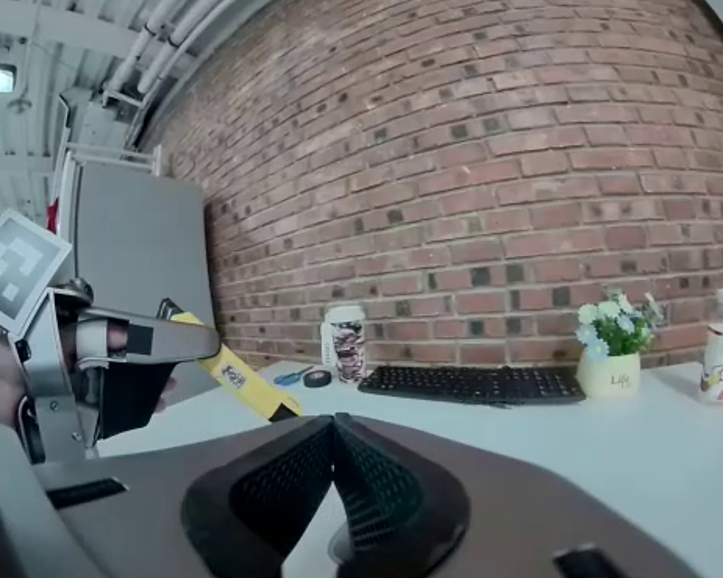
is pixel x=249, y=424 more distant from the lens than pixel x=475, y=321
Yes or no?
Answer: No
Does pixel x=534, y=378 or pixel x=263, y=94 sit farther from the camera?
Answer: pixel x=263, y=94
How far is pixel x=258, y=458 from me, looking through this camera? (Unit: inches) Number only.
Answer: 2.4
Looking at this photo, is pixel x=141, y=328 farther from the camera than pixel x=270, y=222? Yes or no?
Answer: No
